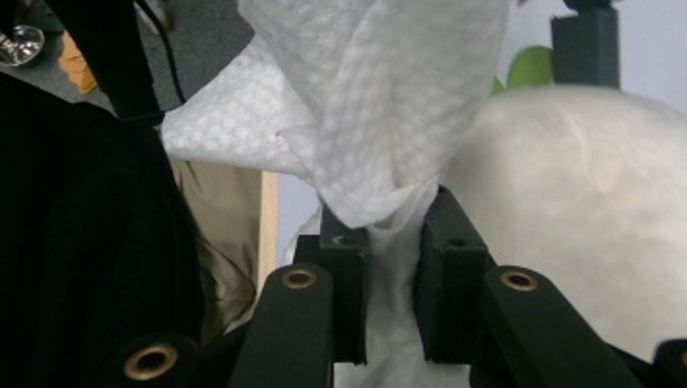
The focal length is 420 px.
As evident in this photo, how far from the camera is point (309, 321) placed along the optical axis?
62 millimetres

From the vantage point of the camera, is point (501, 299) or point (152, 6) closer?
point (501, 299)

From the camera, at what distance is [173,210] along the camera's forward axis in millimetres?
340

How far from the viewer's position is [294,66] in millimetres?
81

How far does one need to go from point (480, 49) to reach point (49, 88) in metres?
1.319

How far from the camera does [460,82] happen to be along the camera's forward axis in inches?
2.87

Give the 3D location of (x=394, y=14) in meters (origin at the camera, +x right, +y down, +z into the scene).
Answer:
(0.008, -0.029, 0.067)

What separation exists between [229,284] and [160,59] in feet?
3.167

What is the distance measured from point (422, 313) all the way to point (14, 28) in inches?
54.17

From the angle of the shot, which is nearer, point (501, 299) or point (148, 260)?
point (501, 299)

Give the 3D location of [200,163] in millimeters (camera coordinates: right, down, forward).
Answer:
(-124, -26, 366)

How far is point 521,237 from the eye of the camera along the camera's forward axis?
0.105 metres

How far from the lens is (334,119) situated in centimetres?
7.4

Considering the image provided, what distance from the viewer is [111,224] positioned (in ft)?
0.986

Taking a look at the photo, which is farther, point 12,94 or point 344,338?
point 12,94

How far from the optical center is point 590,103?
132 millimetres

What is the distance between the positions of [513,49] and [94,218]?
0.318 meters
